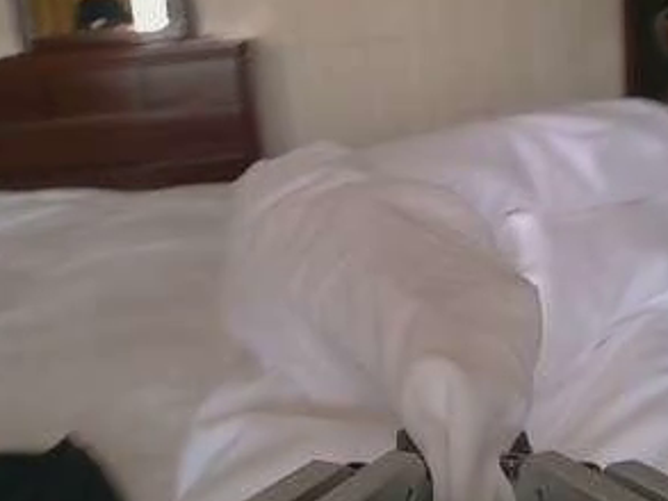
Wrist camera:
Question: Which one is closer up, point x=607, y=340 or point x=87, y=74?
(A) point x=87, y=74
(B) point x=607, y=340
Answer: B

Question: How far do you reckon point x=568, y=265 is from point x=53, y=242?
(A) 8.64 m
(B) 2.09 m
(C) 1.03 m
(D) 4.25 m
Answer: C

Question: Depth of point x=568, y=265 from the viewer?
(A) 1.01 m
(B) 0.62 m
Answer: B

